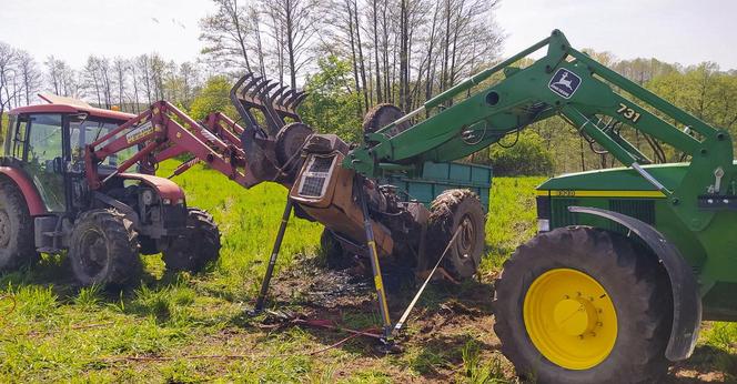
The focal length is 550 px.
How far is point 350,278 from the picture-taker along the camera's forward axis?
23.8 feet

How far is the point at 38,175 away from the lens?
26.1 ft

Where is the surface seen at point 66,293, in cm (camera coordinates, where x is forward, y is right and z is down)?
(679, -376, 126)

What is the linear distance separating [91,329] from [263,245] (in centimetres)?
417

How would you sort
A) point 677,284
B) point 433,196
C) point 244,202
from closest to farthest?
point 677,284 → point 433,196 → point 244,202

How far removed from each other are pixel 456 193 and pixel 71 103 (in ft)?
19.0

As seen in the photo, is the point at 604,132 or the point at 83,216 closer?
the point at 604,132

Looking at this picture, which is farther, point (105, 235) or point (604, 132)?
point (105, 235)

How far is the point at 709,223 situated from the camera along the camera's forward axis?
143 inches

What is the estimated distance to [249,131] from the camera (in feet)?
20.6

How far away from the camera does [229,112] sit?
118 ft

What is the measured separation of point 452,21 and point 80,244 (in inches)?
1092

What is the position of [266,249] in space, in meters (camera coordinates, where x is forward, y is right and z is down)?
(9.23, -1.72, 0.97)

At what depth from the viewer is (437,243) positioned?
688 centimetres

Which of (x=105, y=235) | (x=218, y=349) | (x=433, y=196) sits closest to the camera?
(x=218, y=349)

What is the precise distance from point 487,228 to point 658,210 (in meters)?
6.85

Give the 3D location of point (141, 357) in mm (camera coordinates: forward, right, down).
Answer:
(4656, -1933, 1413)

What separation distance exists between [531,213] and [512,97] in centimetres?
859

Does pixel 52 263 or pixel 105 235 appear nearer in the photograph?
pixel 105 235

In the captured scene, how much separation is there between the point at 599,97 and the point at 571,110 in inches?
9.3

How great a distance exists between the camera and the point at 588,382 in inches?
141

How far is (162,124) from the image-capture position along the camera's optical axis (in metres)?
7.34

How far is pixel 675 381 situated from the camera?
3.98 m
